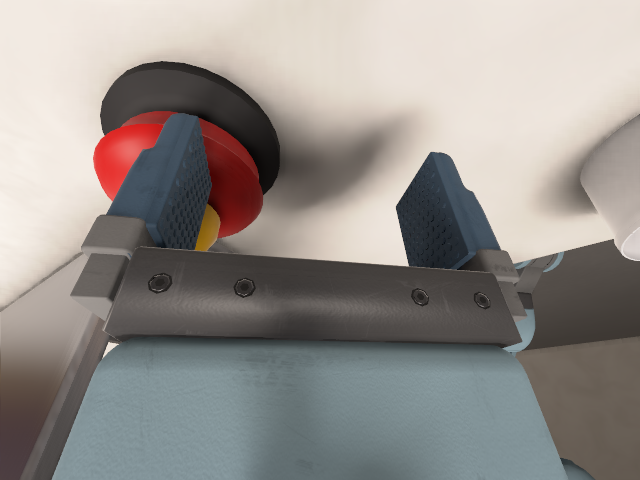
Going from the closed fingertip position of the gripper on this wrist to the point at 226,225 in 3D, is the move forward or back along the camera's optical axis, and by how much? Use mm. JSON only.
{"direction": "forward", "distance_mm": 42}

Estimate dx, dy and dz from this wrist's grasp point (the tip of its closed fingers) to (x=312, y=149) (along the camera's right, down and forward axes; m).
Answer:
(-0.003, -0.028, 0.058)

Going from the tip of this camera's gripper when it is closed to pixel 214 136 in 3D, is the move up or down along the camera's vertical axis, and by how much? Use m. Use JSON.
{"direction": "up", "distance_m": 0.019}

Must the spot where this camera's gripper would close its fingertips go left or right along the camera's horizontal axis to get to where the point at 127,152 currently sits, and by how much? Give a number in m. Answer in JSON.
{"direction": "left", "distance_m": 0.086}

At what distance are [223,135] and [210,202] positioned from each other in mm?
35

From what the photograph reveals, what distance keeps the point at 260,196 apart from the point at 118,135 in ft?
0.232

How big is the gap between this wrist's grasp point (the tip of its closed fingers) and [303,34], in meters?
0.065

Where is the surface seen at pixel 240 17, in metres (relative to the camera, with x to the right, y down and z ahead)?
(-0.036, -0.100, 0.124)

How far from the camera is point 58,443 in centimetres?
14.0

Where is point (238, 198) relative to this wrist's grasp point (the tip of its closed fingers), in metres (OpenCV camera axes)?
(-0.043, 0.010, 0.025)

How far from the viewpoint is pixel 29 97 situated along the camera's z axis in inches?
5.97

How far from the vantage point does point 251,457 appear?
4.6cm

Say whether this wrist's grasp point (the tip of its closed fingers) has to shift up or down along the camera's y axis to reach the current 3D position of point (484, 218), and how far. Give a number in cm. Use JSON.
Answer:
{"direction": "down", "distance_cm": 2.5}

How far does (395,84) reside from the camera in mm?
150

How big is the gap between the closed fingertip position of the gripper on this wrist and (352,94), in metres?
0.060

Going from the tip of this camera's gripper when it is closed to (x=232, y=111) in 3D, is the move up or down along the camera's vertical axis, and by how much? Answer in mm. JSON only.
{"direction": "up", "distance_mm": 36}

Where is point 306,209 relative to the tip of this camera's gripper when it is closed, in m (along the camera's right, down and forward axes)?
(-0.009, 0.006, 0.110)

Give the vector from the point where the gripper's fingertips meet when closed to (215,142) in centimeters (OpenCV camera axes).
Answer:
(-4.7, -1.4, 0.4)

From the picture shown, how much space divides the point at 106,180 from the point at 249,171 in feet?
0.236

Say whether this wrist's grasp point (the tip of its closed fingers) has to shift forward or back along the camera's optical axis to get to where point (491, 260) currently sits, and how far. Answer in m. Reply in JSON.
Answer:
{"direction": "back", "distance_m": 0.039}
